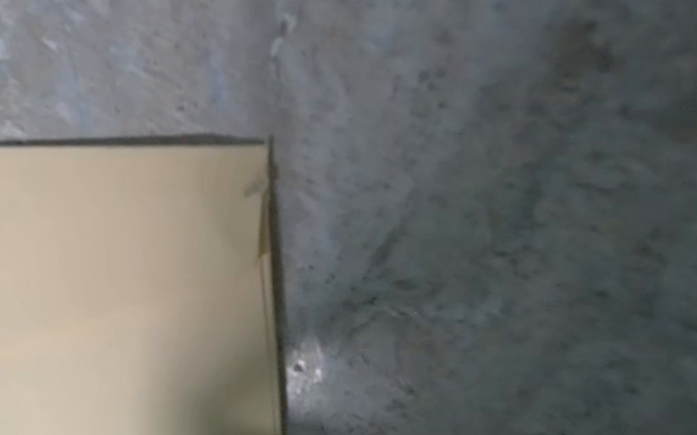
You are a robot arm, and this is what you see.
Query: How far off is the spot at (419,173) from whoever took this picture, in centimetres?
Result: 8 cm
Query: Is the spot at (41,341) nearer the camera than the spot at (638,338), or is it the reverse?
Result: the spot at (638,338)
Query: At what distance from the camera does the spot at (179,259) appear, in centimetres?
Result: 9 cm
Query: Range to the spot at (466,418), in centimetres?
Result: 9 cm
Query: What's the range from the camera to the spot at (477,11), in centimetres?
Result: 7 cm
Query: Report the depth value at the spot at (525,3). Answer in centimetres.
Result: 7 cm
